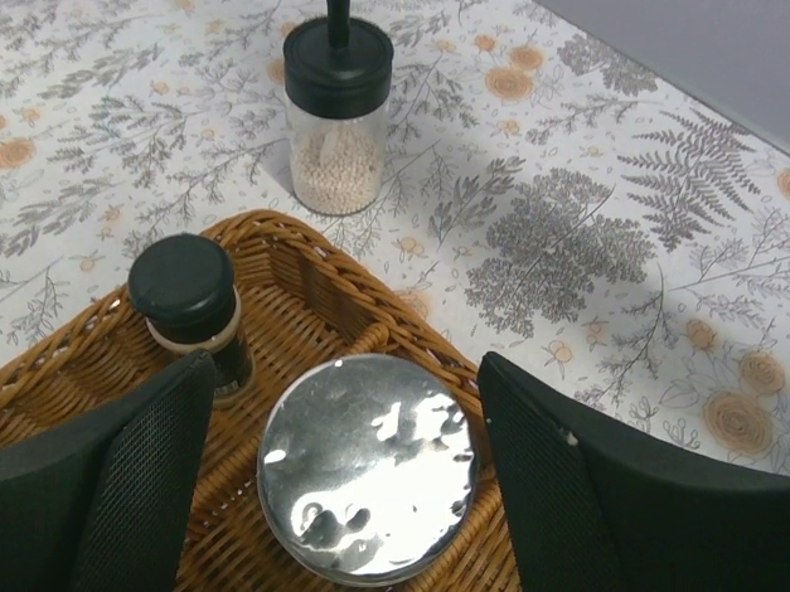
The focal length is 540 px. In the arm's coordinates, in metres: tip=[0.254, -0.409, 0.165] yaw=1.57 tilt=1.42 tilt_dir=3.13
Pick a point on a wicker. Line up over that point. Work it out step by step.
Wicker: at (325, 314)
Spot straight below the gripper: (348, 363)
Offset right in the picture ≈ -0.008 m
Offset up in the picture ≈ 0.092 m
Picture right, in the arm's axes = (cos(yaw), sin(yaw)) = (cos(1.57), sin(1.57)) = (0.001, 1.000)
Picture up, in the arm's axes = (-sin(yaw), cos(yaw)) = (-1.000, 0.001)
Move = offset right × picture right + offset up × picture up = -0.008 × (0.001, 1.000) + 0.092 × (-1.000, 0.001) = (-0.092, -0.008) m
New position = tip + move = (0.254, -0.409) + (-0.092, -0.008) = (0.162, -0.417) m
Length of the move = √((-0.092)² + (-0.008)²) = 0.092 m
Lined up before the move (within 0.02 m)? 0.092 ≥ 0.02, so no
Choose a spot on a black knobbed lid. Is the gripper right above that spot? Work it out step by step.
Black knobbed lid: at (337, 47)
Spot straight below the gripper: (348, 363)
Offset right in the picture ≈ -0.006 m
Offset up in the picture ≈ 0.205 m
Picture right, in the arm's axes = (cos(yaw), sin(yaw)) = (cos(1.57), sin(1.57)) = (0.001, 1.000)
Picture up, in the arm's axes = (-sin(yaw), cos(yaw)) = (-1.000, 0.001)
Move = offset right × picture right + offset up × picture up = -0.006 × (0.001, 1.000) + 0.205 × (-1.000, 0.001) = (-0.205, -0.006) m
New position = tip + move = (0.254, -0.409) + (-0.205, -0.006) = (0.049, -0.415) m
Length of the move = √((-0.205)² + (-0.006)²) = 0.205 m
Lined up (within 0.02 m)? 0.205 ≥ 0.02, so no
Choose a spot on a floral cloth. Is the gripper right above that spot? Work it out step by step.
Floral cloth: at (611, 242)
Spot straight below the gripper: (348, 363)
Offset right in the picture ≈ 0.188 m
Offset up in the picture ≈ 0.165 m
Picture right, in the arm's axes = (cos(yaw), sin(yaw)) = (cos(1.57), sin(1.57)) = (0.001, 1.000)
Picture up, in the arm's axes = (-sin(yaw), cos(yaw)) = (-1.000, 0.001)
Move = offset right × picture right + offset up × picture up = 0.188 × (0.001, 1.000) + 0.165 × (-1.000, 0.001) = (-0.165, 0.188) m
New position = tip + move = (0.254, -0.409) + (-0.165, 0.188) = (0.089, -0.221) m
Length of the move = √((-0.165)² + 0.188²) = 0.250 m
Lined up (within 0.02 m)? 0.250 ≥ 0.02, so no
